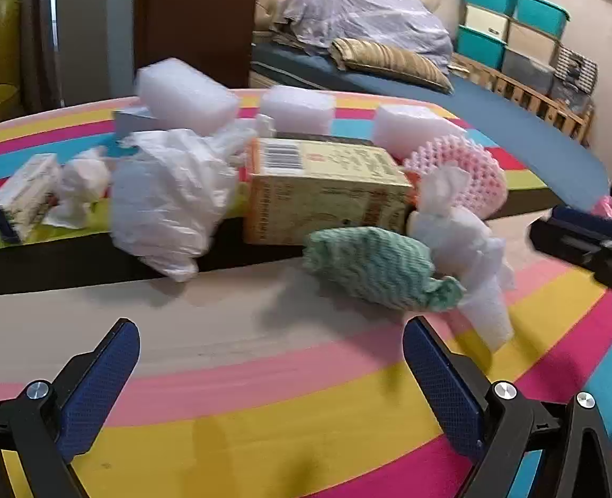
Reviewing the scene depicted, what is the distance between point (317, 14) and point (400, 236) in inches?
66.24

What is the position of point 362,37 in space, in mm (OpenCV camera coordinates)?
(333, -1125, 1481)

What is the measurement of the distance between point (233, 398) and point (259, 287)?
68 mm

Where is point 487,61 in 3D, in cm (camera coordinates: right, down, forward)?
(196.7, -189.1, 262.2)

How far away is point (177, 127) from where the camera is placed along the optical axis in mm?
228

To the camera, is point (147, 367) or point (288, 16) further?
point (288, 16)

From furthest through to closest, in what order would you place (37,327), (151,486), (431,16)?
(431,16)
(37,327)
(151,486)

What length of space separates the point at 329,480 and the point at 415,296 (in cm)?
9.8

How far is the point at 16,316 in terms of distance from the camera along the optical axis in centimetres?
13.0

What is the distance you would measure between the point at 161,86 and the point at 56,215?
0.128 metres

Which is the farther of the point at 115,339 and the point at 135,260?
the point at 135,260

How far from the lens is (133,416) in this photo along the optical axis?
0.117 meters

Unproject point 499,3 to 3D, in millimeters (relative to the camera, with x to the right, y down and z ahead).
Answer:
(2068, -2398, 2158)

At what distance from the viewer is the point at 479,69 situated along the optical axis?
2.724 meters

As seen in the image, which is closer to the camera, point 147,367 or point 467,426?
point 467,426

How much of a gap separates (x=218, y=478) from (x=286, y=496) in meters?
0.029

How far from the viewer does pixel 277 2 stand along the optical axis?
5.028 ft

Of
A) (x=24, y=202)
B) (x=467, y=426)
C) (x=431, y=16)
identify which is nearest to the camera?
(x=467, y=426)

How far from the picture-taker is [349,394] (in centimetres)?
14.6

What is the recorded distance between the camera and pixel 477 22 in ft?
8.174

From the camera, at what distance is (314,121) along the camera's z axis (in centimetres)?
27.7

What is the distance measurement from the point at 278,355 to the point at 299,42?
169.9cm

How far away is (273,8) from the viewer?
1550mm
